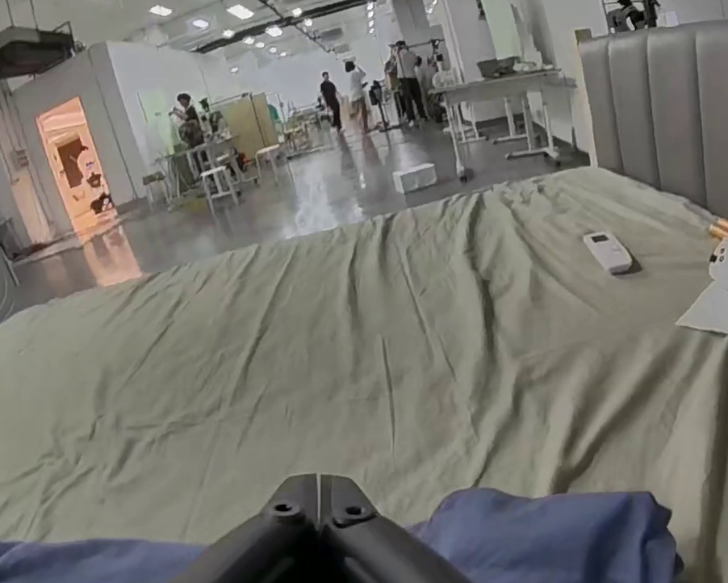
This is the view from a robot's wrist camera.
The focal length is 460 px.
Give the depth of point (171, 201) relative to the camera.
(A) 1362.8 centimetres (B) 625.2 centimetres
B
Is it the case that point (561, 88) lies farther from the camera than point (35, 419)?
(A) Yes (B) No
A
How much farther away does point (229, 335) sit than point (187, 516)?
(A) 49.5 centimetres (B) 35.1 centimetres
B
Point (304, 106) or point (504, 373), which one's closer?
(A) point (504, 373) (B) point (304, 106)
A
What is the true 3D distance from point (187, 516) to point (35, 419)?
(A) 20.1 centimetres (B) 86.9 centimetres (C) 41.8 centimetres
C
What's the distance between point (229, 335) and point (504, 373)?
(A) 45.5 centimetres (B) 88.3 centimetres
A
